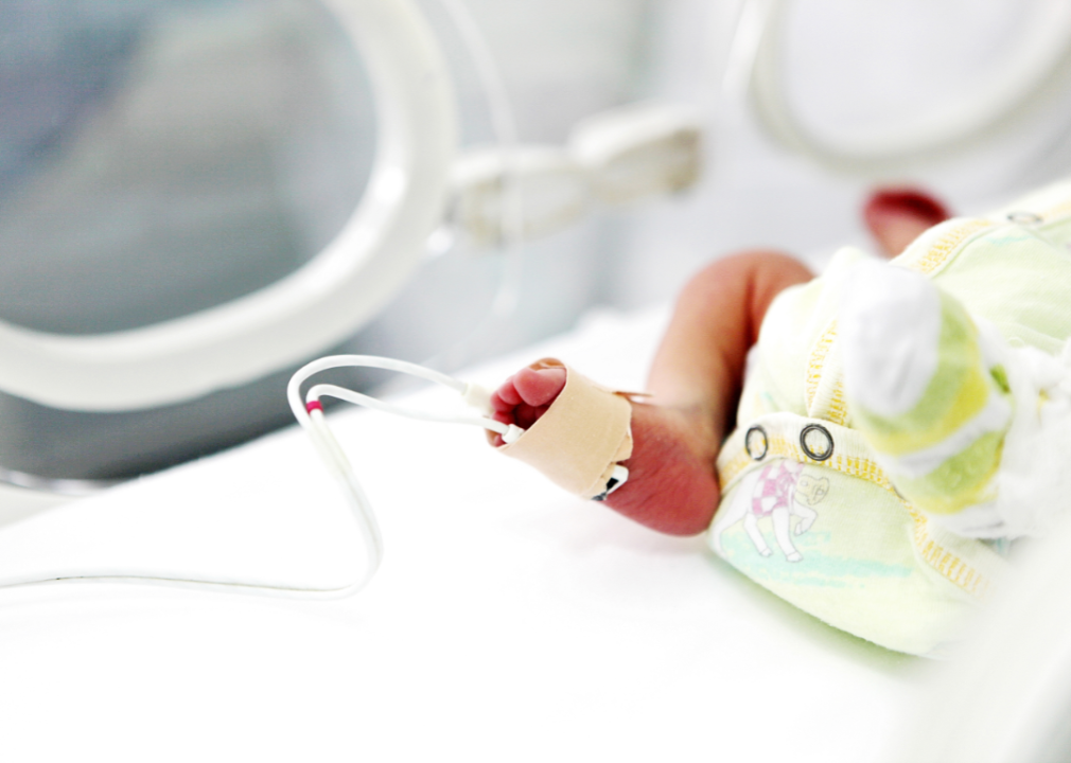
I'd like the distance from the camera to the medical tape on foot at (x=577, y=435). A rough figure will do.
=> 29 cm
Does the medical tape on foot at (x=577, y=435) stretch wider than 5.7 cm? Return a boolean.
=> false
